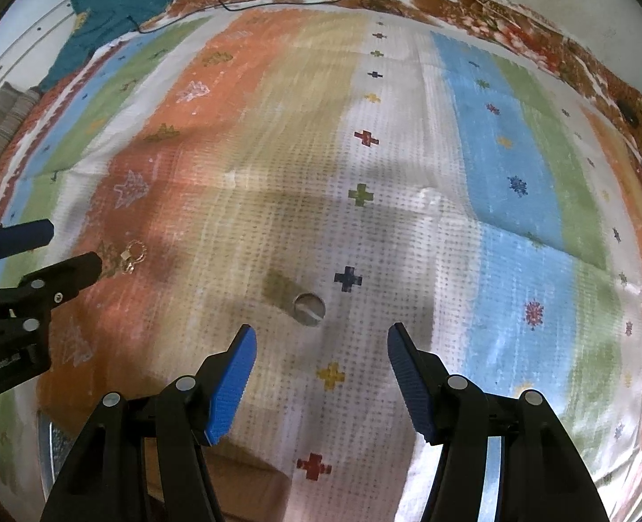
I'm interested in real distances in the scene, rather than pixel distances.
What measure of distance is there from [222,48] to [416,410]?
1.329 ft

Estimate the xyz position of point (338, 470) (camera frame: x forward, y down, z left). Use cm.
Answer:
(12.0, 11.7, -0.9)

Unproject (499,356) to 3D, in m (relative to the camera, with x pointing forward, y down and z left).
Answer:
(0.140, 0.062, -0.115)

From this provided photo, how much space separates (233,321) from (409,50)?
367 millimetres

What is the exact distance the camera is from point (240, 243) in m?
0.17

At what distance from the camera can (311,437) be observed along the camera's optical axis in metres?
0.13

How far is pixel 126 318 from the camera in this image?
0.490 ft

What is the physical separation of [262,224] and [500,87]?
1.173 ft

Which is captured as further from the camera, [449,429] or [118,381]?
[118,381]

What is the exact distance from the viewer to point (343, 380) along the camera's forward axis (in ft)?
0.46

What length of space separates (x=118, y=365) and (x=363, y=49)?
1.295 feet

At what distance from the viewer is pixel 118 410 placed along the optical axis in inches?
2.18

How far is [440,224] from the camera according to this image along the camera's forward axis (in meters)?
0.17

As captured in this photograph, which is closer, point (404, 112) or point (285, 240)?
point (285, 240)

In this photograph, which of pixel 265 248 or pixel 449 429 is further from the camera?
pixel 265 248

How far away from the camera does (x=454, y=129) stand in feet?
0.68

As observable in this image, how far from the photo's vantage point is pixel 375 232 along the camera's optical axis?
0.17 m

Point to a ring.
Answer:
(310, 308)
